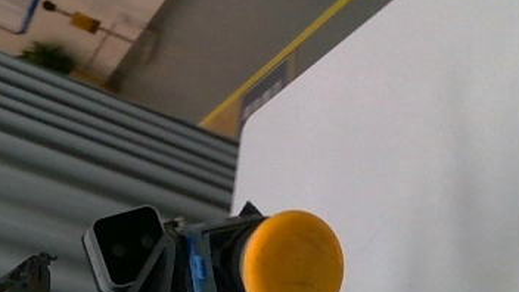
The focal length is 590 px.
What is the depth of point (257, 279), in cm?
16.4
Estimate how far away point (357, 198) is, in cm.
64.7
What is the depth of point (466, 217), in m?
0.499
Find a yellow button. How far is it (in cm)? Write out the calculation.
Location: (294, 266)
Endpoints: (244, 288), (341, 249)
Apparent size = √((341 - 244)² + (288 - 249)²) = 105 px
Physical size ≈ 3.1 cm
Distance from the camera = focal length · physical size / apparent size = 590 · 3.1 / 105 = 17.4 cm
